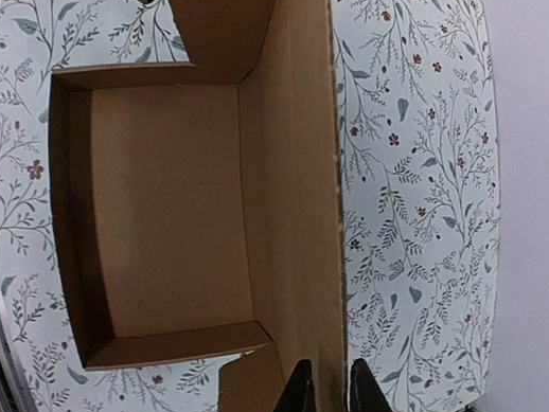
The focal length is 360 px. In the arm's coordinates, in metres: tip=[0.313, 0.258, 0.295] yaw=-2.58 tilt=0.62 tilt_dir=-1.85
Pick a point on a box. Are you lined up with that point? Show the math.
Box: at (195, 184)
Spot straight below the gripper: (195, 235)
Error right in the image ≈ 0.002 m
Error up in the image ≈ 0.050 m
Image right, in the arm's axes = (cos(yaw), sin(yaw)) = (cos(-2.58), sin(-2.58)) = (-0.846, -0.533)
Image up, in the arm's axes = (-sin(yaw), cos(yaw)) = (0.533, -0.846)
Move = error right × image right + error up × image up = 0.002 × (-0.846, -0.533) + 0.050 × (0.533, -0.846) = (0.025, -0.043) m
Target = tip + move = (0.313, 0.258) + (0.025, -0.043) = (0.338, 0.215) m
Length of the move = √(0.025² + (-0.043)²) = 0.050 m
Lined up (within 0.02 m)? 0.050 ≥ 0.02, so no
